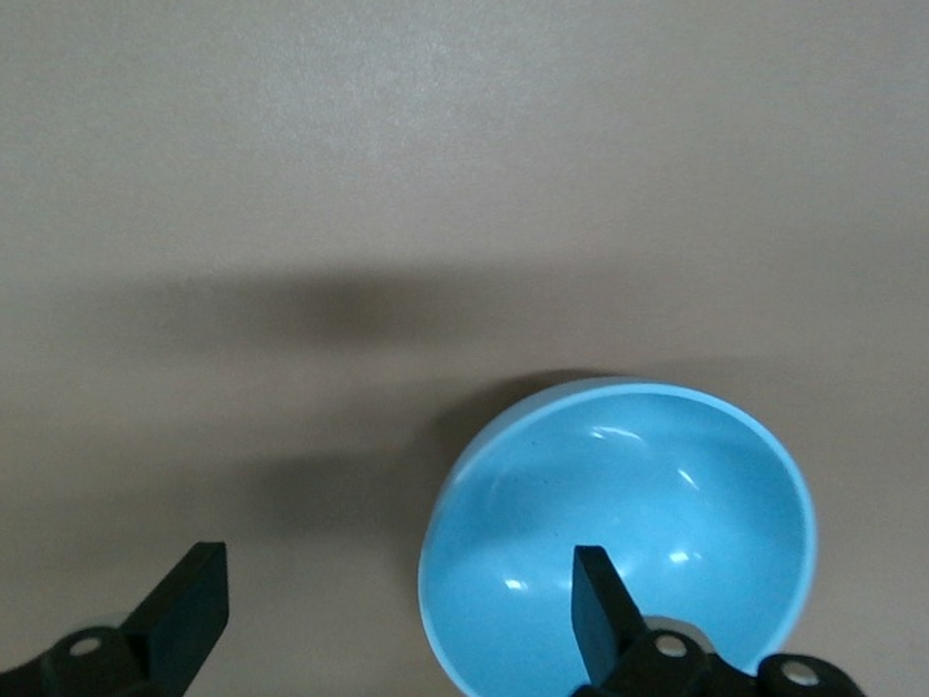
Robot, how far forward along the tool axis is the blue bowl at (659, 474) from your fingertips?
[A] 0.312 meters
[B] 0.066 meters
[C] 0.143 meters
B

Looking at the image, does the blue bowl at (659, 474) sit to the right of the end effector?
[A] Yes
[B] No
A

